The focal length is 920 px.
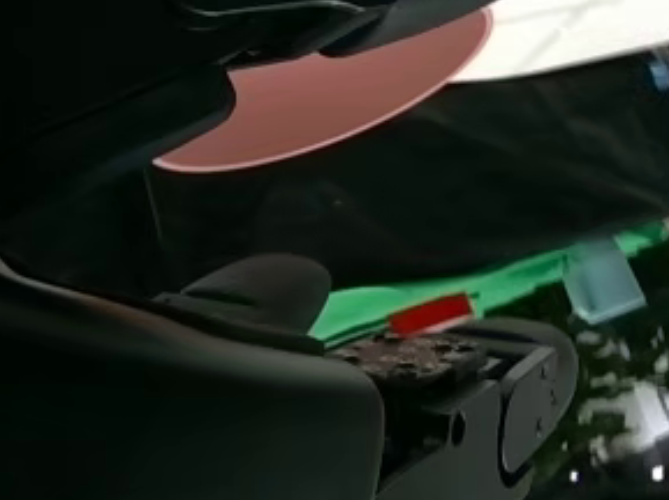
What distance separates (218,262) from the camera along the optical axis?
93.5cm

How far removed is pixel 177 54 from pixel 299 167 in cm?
88.3

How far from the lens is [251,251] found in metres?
0.942

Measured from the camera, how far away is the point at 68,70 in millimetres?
81

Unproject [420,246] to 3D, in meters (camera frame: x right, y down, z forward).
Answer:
(0.092, -0.005, 0.981)

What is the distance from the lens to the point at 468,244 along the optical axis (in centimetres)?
99.3

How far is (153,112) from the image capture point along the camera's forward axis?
3.43 inches

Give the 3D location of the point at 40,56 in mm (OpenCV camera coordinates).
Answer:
(-25, -17, 79)

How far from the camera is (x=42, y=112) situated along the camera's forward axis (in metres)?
0.080

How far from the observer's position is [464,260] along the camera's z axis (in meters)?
0.990

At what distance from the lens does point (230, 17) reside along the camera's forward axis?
8.9 centimetres

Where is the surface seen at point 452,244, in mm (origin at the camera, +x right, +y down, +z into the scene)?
(128, -7, 989)

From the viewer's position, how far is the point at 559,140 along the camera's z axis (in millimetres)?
1030
